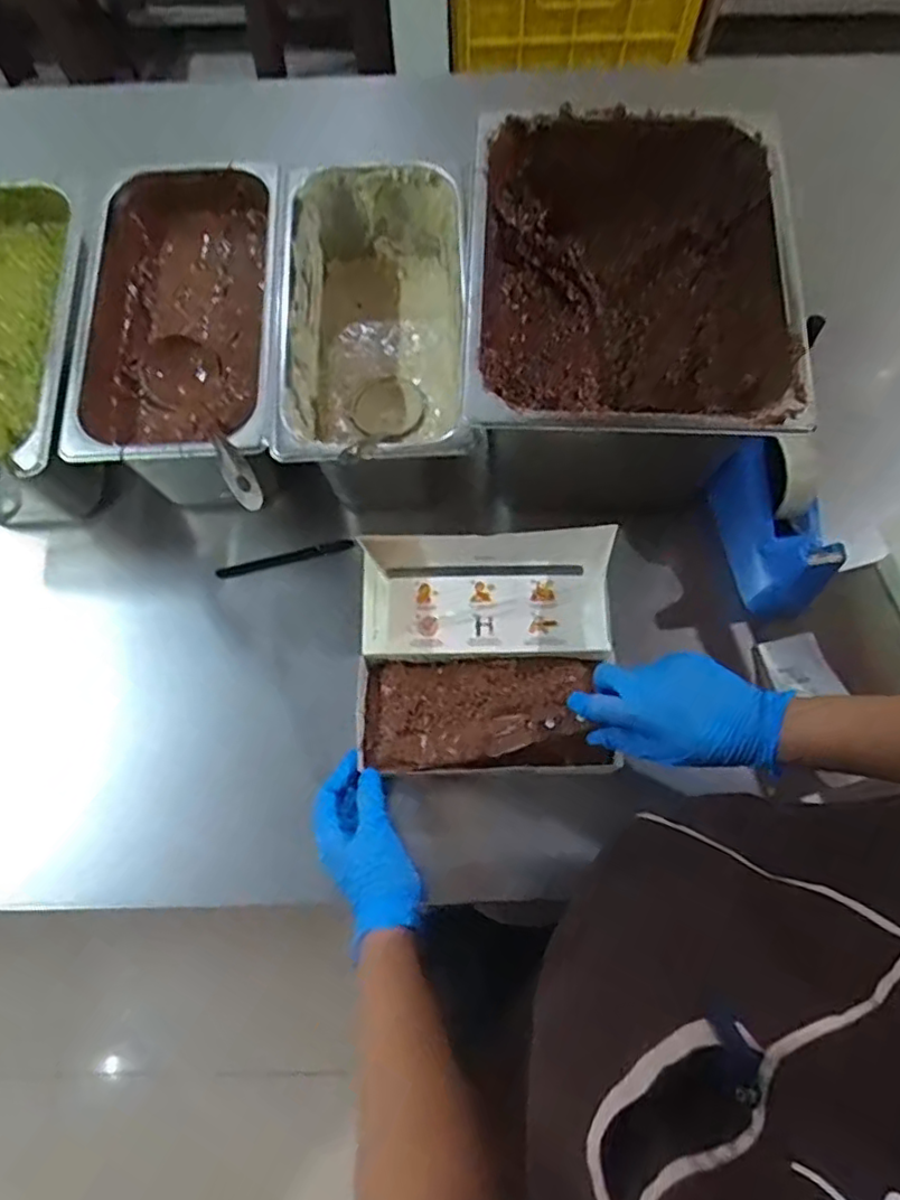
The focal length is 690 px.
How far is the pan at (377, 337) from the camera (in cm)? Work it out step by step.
Edge pixels: (377, 162), (374, 509)
Real size ≈ 34.2 cm
Size in pixels = √((377 - 374)² + (509 - 162)²) = 347 px
Depth = focal length · real size / size in pixels = 690 · 34.2 / 347 = 68.0 cm
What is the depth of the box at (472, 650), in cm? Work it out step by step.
Edge pixels: (360, 653), (614, 653)
Real size ≈ 22.0 cm
Size in pixels = 614 - 360 = 254 px
Depth = focal length · real size / size in pixels = 690 · 22.0 / 254 = 59.8 cm
